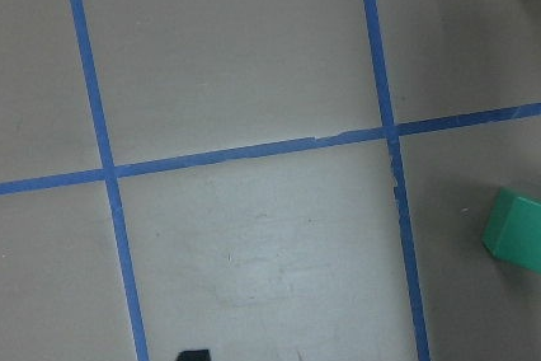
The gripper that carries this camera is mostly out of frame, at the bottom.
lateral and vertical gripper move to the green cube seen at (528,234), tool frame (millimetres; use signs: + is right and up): (+129, -38)
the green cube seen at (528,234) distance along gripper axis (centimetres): 28.1
